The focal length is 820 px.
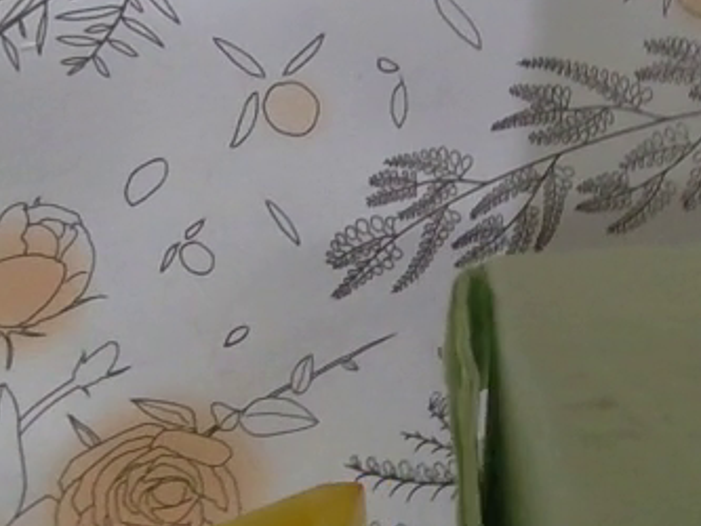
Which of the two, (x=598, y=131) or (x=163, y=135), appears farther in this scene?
(x=598, y=131)

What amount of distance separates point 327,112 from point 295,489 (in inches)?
2.40

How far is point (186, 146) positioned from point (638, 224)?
85 mm

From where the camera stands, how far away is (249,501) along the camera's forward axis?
13.0 cm

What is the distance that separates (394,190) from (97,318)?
0.051 m

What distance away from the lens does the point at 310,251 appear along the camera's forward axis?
13.4 centimetres

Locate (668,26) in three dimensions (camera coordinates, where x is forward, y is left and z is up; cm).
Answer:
(15.7, -6.4, 4.7)

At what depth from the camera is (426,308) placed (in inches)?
5.51

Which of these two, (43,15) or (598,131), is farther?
(598,131)

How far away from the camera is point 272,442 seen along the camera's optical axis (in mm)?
132

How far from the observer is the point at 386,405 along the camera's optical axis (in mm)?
137

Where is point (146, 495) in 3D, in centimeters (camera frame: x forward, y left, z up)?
(12.6, 3.0, -3.4)

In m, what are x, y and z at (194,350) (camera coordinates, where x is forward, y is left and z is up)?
(0.129, 0.024, -0.013)

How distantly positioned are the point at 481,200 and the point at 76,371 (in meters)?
0.071

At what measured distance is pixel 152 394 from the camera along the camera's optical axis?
0.416 ft

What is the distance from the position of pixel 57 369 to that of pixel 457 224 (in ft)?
0.221

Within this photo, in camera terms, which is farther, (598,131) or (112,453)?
(598,131)

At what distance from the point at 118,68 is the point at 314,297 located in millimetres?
47

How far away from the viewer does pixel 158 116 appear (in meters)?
0.128

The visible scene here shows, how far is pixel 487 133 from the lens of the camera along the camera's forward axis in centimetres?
14.4

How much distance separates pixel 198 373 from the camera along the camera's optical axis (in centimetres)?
12.9
